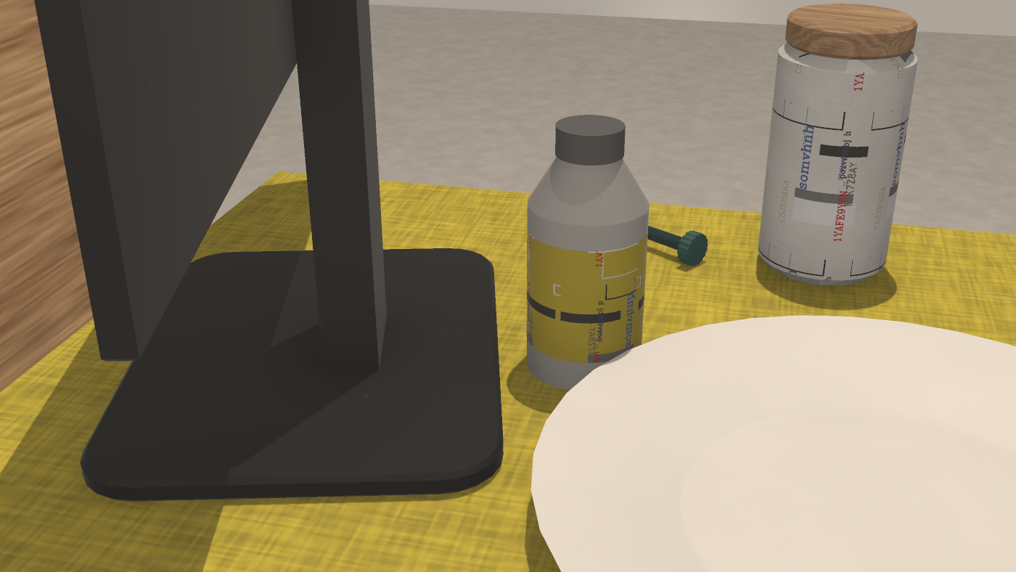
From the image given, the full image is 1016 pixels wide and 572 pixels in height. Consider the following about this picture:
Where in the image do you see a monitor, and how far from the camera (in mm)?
[254,314], 555 mm

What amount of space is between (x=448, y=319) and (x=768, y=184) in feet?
0.635

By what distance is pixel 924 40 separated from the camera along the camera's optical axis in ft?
14.853

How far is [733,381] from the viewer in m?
0.494

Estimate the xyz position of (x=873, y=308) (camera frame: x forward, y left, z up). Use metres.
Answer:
(0.581, -0.190, -0.012)

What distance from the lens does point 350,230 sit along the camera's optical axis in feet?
1.558

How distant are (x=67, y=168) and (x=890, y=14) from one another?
1.540 feet

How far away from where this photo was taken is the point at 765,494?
0.430 meters

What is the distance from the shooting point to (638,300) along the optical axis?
501 mm

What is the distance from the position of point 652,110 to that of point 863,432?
3276 millimetres

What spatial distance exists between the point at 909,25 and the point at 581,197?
20.7 centimetres

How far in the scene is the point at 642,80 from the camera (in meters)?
3.992

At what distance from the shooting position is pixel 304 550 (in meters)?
0.407

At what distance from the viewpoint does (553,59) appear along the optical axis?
13.990 ft

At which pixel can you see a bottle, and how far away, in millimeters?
(585, 254), 477 millimeters

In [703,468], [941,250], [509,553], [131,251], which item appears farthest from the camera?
[941,250]

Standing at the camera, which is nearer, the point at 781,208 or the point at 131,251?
the point at 131,251

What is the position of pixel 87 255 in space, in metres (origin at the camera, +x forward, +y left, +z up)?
(0.223, 0.084, 0.006)

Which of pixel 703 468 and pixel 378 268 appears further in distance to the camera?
pixel 378 268
